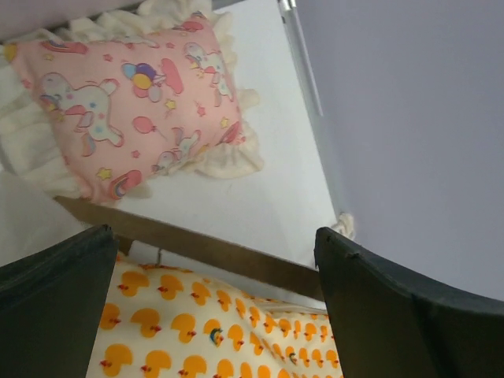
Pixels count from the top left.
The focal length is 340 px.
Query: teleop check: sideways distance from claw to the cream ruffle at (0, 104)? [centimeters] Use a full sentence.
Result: To line the gripper up with the cream ruffle at (0, 104), it needs to move 15.1 cm to the left.
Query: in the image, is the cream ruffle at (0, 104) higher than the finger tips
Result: Yes.
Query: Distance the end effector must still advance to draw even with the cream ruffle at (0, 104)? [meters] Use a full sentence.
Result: Along the gripper's pointing direction, the cream ruffle at (0, 104) lies ahead of the fingertips by 0.111 m.
